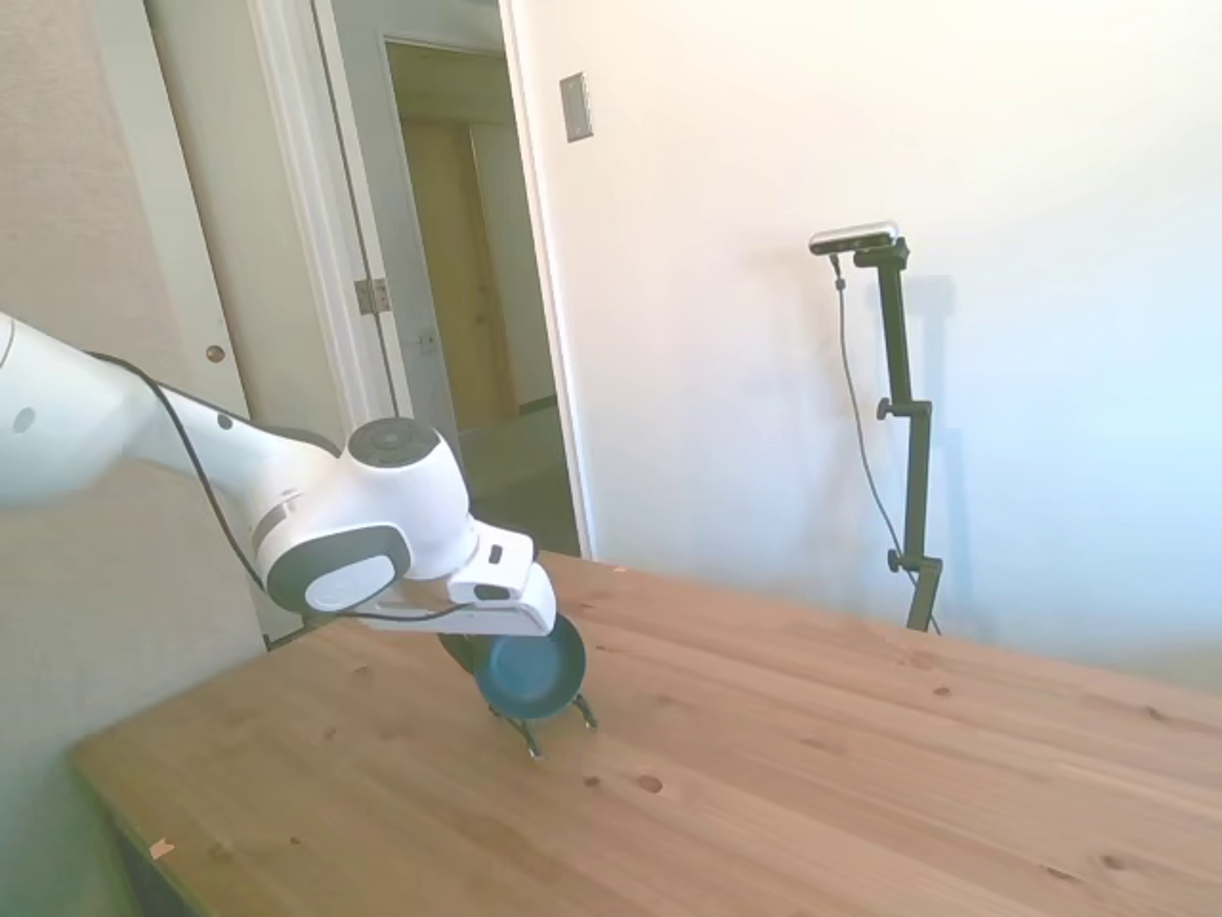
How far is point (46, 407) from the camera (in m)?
0.419
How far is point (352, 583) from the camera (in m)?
0.593
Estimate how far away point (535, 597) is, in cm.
70.2
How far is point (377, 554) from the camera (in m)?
0.589
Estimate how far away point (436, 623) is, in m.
0.747
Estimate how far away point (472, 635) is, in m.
0.768
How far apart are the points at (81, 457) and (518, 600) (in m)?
0.363
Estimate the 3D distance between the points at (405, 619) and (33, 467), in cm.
38.0
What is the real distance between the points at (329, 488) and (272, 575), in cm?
7.8
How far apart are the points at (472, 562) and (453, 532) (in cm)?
4.9
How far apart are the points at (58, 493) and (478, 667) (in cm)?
45.5
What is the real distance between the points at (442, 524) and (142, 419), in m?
0.226
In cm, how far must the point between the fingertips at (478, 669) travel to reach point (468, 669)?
2.1
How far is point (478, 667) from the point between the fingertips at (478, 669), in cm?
2.6
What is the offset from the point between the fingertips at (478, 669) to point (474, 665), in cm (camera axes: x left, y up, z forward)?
0.0, 1.1, -2.6
